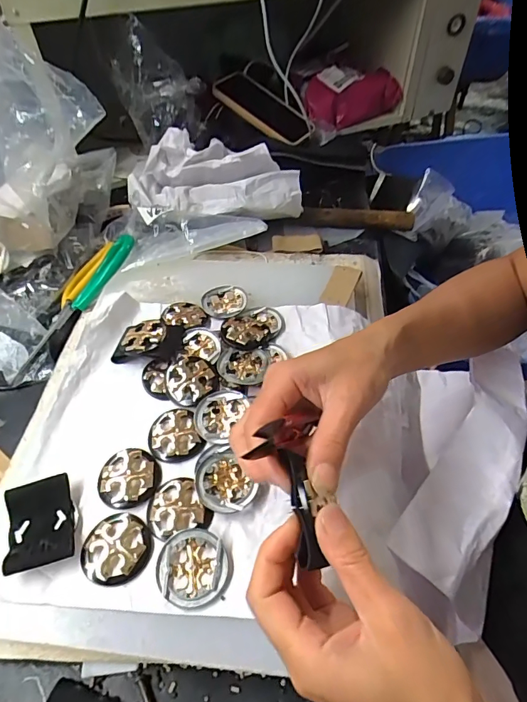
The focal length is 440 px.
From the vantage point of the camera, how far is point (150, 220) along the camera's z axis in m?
0.498

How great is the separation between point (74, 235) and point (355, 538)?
1.602ft

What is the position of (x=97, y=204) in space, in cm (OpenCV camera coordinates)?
(-23.4, -20.7, 62.1)

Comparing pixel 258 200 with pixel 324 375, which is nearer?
pixel 324 375

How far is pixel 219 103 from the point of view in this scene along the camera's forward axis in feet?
2.270

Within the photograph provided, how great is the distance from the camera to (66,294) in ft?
1.630

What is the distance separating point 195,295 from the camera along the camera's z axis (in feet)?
1.472

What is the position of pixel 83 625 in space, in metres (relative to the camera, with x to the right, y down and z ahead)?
(-0.108, 0.165, 0.264)

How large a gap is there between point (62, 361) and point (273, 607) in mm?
316

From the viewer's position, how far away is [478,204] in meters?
0.869

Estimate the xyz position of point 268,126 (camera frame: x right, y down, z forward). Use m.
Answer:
(0.007, -0.352, 0.691)

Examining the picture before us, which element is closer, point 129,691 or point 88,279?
point 129,691

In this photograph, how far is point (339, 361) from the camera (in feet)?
0.867

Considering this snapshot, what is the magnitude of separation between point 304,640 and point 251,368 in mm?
220

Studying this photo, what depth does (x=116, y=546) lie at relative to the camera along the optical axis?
11.30 inches

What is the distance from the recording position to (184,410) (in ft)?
1.156

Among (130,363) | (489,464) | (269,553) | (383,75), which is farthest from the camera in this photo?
(383,75)

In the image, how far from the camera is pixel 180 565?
282mm

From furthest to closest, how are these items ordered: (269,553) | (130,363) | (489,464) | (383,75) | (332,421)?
(383,75) → (130,363) → (489,464) → (332,421) → (269,553)

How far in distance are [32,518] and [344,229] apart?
47.1cm

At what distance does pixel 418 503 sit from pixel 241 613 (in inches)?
5.70

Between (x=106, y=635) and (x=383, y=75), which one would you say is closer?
(x=106, y=635)

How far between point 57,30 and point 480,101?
2442 millimetres
